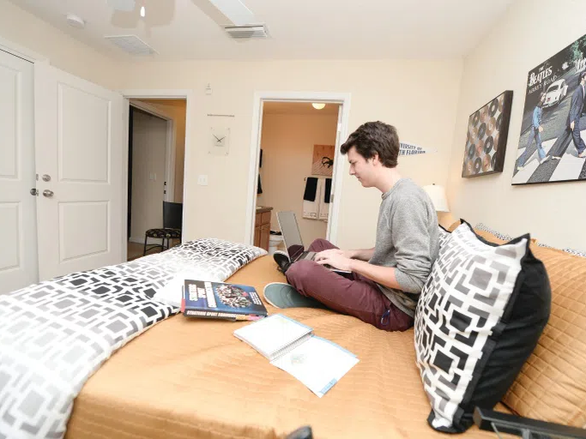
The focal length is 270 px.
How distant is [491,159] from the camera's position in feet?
5.61

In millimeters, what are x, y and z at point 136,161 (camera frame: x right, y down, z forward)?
(-2513, -932, 4287)

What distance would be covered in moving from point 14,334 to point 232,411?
23.4 inches

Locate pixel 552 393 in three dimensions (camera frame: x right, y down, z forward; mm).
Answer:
(531, 355, 539)

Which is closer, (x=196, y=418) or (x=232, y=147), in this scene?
(x=196, y=418)

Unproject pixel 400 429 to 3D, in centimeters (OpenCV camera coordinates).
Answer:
(22, 44, 55)

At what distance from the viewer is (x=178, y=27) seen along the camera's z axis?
227 centimetres

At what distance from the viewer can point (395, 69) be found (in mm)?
2561

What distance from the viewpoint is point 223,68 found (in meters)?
2.84

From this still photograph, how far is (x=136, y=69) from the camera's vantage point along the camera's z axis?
2982 mm

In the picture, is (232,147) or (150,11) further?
(232,147)

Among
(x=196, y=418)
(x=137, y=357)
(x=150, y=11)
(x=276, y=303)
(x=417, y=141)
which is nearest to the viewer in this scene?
(x=196, y=418)

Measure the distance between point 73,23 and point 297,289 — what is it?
294 cm

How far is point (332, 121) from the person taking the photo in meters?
4.20

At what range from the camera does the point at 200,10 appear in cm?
202

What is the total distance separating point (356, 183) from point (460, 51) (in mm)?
1428

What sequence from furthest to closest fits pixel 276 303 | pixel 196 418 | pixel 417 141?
pixel 417 141, pixel 276 303, pixel 196 418

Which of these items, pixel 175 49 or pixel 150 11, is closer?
pixel 150 11

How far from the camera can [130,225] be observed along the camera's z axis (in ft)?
14.5

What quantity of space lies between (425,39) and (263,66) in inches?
59.8

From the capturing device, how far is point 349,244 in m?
2.77

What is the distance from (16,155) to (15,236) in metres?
0.66

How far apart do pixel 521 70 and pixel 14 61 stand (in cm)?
357
